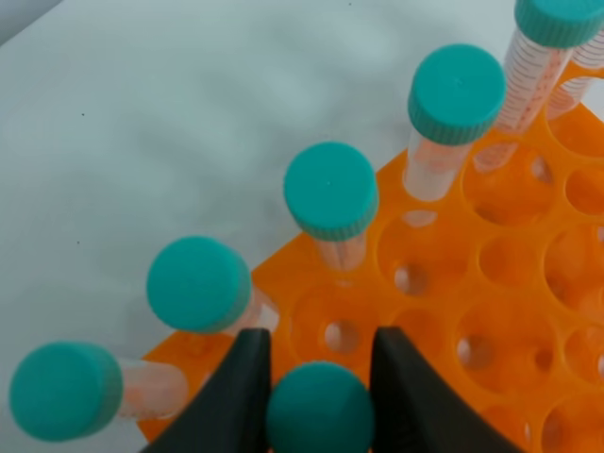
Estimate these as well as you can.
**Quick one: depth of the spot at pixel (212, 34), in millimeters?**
I'd estimate 271 mm.

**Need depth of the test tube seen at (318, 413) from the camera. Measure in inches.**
The test tube seen at (318, 413) sits about 3.8 in away.

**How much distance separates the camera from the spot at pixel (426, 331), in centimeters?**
Looks like 18.5 cm.

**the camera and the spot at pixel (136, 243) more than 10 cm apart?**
yep

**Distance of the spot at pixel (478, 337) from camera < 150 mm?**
nope

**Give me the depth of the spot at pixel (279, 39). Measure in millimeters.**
Around 267 mm.

